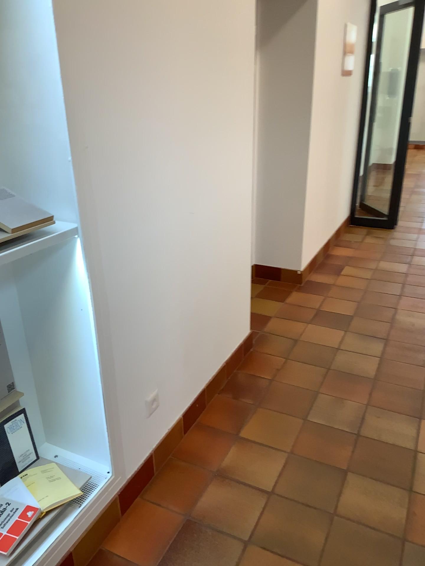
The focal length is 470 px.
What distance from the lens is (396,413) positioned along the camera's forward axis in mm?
2346

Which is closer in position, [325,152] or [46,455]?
[46,455]

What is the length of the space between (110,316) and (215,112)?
104cm

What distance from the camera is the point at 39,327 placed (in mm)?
1726

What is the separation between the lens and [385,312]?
3377 millimetres

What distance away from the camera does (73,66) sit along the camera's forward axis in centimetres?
126

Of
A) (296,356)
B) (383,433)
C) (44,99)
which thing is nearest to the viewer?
(44,99)

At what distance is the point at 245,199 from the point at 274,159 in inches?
54.6

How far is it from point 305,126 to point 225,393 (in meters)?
2.04

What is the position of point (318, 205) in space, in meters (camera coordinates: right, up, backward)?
(0.94, 0.63, -4.14)

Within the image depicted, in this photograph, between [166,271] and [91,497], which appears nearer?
[91,497]

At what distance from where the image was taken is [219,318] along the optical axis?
2.46m

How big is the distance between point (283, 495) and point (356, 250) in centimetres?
324

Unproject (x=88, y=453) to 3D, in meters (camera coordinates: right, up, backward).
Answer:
(-0.48, -0.69, -1.83)

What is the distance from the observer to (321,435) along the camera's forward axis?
221cm

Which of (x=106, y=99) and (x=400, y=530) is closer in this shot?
(x=106, y=99)

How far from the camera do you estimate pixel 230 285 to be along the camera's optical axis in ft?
8.21

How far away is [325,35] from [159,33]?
2.57 m

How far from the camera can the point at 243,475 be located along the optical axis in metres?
1.99

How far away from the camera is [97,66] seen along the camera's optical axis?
1347 mm

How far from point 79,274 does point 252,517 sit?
3.71 feet

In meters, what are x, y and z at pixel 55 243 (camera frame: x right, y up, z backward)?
(-0.47, 0.10, -1.42)

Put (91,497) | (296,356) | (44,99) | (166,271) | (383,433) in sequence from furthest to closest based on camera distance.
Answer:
(296,356) > (383,433) > (166,271) > (91,497) > (44,99)
